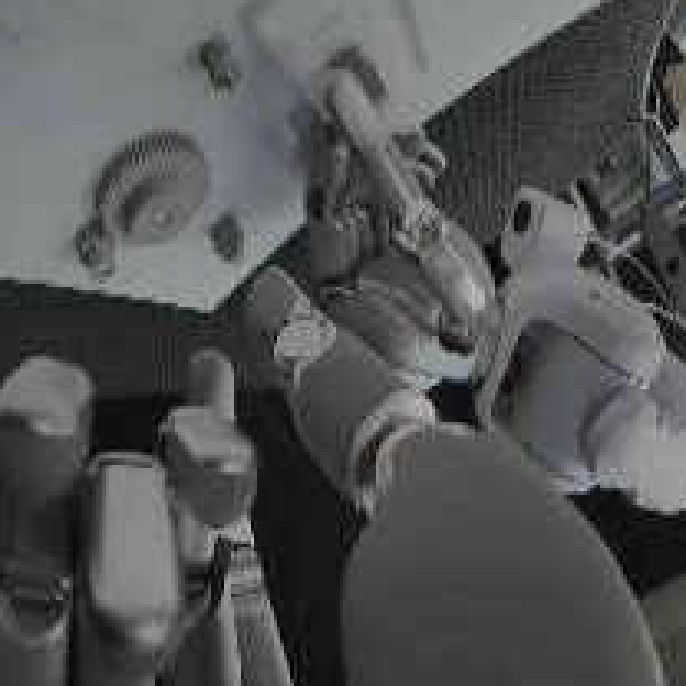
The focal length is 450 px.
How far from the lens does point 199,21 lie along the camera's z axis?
0.164 meters

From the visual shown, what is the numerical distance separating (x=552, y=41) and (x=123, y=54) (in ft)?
0.992

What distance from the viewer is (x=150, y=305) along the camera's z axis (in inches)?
12.74

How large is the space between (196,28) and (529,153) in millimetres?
407

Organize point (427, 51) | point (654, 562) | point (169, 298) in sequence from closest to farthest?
point (427, 51), point (169, 298), point (654, 562)

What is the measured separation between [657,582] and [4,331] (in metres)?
3.017

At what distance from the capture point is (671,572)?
6.862ft

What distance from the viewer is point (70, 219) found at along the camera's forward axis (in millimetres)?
202

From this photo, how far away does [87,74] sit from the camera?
0.151 m

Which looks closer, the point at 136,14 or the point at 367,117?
the point at 136,14

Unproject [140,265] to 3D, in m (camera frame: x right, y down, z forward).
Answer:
(-0.129, -0.044, 0.272)

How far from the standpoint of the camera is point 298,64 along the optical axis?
207 millimetres

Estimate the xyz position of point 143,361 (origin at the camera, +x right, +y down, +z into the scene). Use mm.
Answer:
(-183, 8, 387)

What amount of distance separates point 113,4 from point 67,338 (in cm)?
21.0

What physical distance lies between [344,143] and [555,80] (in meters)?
0.238

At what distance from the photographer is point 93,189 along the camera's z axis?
199mm

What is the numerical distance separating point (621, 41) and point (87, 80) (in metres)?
0.419

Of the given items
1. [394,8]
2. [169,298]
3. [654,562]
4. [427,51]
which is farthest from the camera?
[654,562]

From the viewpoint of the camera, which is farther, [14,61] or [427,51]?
[427,51]

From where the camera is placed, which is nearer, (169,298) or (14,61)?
(14,61)

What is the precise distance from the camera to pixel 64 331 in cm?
27.5

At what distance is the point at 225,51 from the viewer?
0.579 feet

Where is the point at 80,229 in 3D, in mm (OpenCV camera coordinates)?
(-136, -54, 211)
